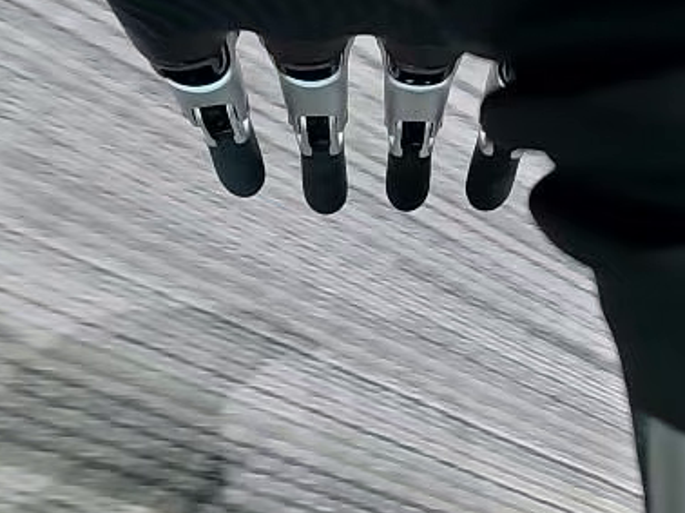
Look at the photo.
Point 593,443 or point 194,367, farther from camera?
point 593,443
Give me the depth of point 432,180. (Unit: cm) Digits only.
37.8
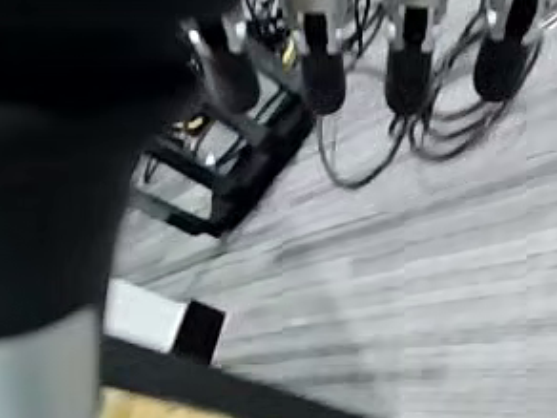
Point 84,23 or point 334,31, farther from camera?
point 334,31
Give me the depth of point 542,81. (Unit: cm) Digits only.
73.5
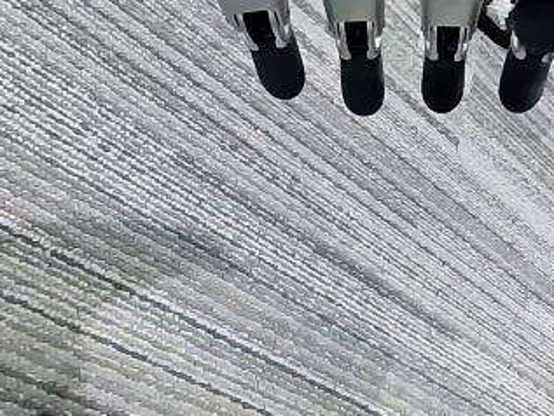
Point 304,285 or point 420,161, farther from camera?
point 420,161
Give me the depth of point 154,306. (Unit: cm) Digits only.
28.3
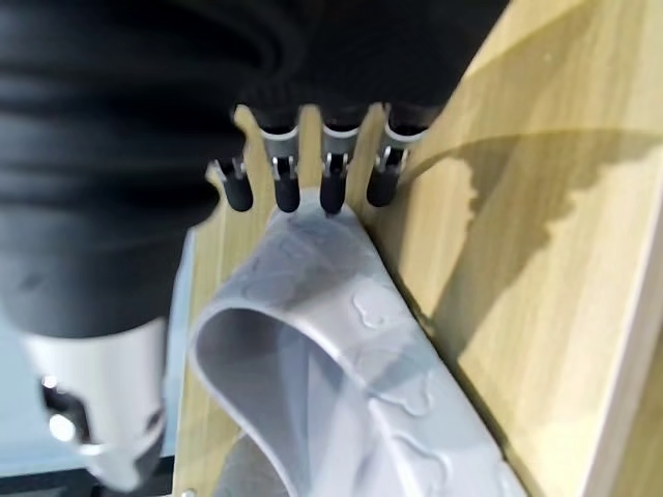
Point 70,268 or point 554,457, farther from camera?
point 554,457
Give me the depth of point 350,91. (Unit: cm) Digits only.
6.8
